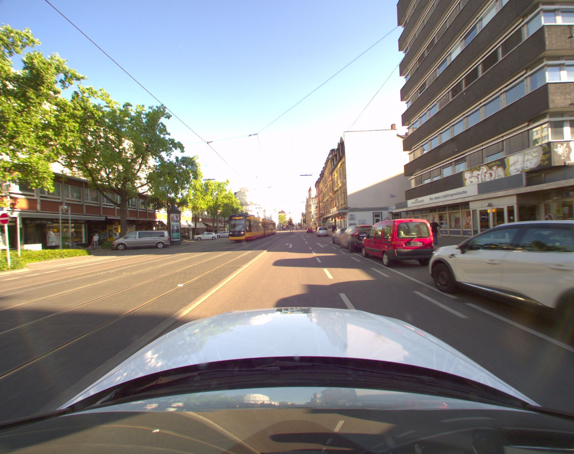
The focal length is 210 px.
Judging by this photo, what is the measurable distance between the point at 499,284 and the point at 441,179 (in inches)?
764

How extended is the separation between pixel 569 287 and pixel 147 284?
9157 millimetres

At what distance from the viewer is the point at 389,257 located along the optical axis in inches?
311

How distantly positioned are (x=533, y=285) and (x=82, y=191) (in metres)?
35.7

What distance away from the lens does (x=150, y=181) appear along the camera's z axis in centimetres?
2684

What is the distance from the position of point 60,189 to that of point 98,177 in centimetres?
428

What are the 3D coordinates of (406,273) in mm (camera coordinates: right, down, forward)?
(3894, 1602, 7247)

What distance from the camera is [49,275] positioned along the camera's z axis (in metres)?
10.8

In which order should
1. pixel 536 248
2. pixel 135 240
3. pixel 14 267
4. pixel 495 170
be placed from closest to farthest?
pixel 536 248
pixel 14 267
pixel 495 170
pixel 135 240

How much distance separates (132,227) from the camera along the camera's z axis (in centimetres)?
3605

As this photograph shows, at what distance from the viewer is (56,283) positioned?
8.46 m

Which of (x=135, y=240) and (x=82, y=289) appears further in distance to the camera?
(x=135, y=240)

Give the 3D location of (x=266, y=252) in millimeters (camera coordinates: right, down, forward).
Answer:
(-1659, 1778, 14663)

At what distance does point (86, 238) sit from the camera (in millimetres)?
27416

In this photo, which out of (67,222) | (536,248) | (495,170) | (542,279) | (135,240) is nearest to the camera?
(542,279)

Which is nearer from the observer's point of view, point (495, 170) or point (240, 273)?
point (240, 273)

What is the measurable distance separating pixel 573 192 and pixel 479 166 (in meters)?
5.39

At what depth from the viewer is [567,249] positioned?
9.25 feet

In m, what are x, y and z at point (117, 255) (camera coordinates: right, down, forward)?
(-16.11, 2.72, 19.89)

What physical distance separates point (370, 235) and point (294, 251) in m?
6.05

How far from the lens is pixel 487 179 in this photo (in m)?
14.7

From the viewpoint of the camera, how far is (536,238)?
3.51 m

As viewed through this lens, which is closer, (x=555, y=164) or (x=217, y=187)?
(x=555, y=164)
